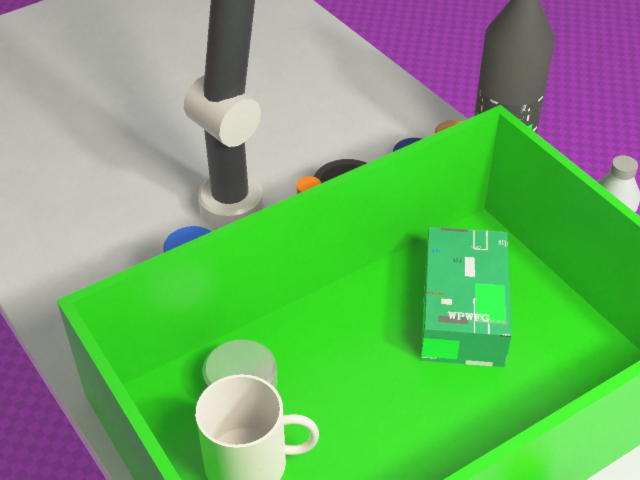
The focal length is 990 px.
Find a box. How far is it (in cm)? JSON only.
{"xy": [466, 297], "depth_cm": 117.1}
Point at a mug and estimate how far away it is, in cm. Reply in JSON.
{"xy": [246, 422], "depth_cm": 110.6}
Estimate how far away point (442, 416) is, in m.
1.127
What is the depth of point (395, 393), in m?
1.149
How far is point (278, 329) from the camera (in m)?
1.217
